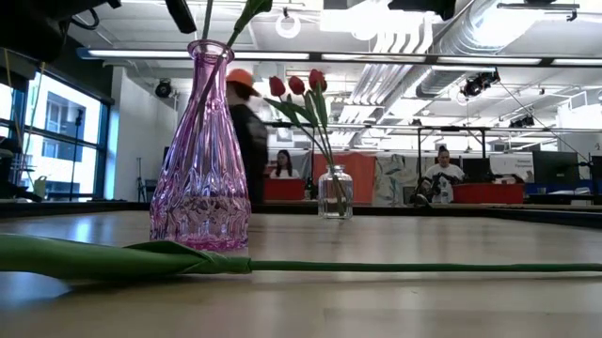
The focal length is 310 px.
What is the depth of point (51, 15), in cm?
30.9
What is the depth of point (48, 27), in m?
0.301
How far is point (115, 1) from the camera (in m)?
0.322
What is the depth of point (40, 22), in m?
0.293
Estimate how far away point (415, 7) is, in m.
0.481
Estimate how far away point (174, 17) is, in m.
0.366
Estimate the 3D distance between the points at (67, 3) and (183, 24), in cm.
11.4
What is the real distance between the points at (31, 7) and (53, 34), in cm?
2.8
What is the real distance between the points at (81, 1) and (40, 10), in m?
0.036
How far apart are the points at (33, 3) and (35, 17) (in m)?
0.013
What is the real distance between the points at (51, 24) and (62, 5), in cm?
2.3
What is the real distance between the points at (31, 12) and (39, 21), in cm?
0.9
